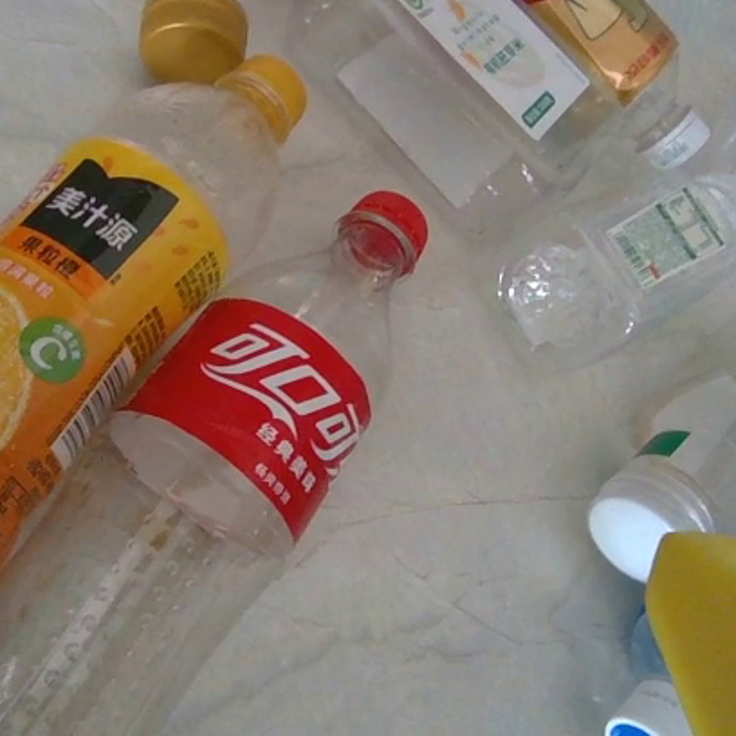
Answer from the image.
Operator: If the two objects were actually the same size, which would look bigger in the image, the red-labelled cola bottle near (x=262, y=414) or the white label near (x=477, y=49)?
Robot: the red-labelled cola bottle
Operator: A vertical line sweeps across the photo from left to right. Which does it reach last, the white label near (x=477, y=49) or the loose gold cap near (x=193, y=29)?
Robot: the white label
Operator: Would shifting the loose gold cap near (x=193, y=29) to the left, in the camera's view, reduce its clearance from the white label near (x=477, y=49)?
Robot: no
